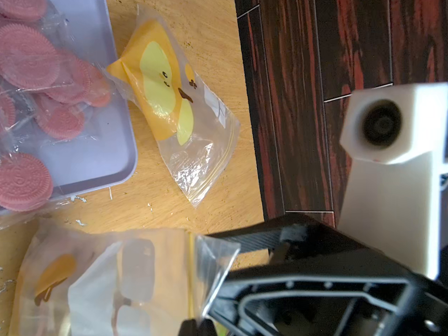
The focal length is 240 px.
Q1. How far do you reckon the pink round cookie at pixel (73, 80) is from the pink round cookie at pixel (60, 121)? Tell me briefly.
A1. Looks like 3.6 centimeters.

